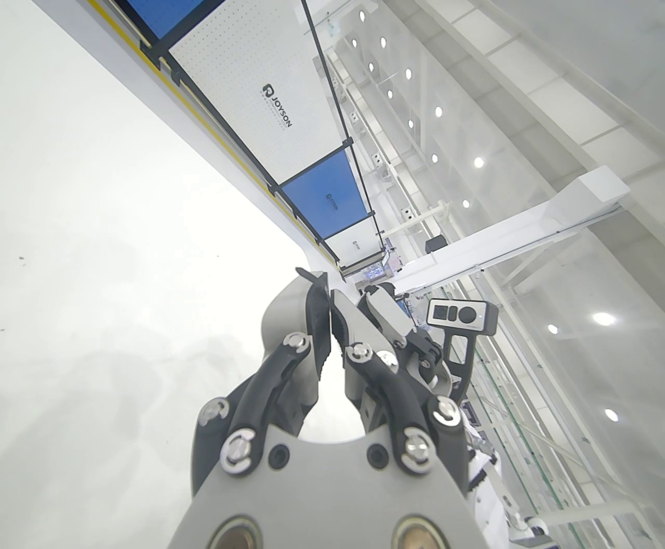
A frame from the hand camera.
Q: How far back from the lens is the spot at x=377, y=158, in m?
A: The camera sees the spot at x=377, y=158 at a depth of 5.85 m.
Q: How far does the spot at x=537, y=74 lie from the point of view of this shot, in m?
A: The camera's distance to the spot at x=537, y=74 comes out to 3.13 m.
Q: What's the depth to the spot at x=563, y=243, in m?
A: From the viewpoint of this photo, the spot at x=563, y=243 is 3.55 m away.
Q: When you look at this photo, can you tell me which of the two, the spot at x=429, y=23 or the spot at x=304, y=240, is positioned farther away from the camera that took it?
A: Comparing how far the spot at x=429, y=23 and the spot at x=304, y=240 are from the camera, the farther is the spot at x=429, y=23.
Q: What's the as-the-crow-flies distance from the spot at x=434, y=120 to the spot at x=537, y=74, in m?
A: The direct distance between the spot at x=434, y=120 and the spot at x=537, y=74 works out to 2.03 m.
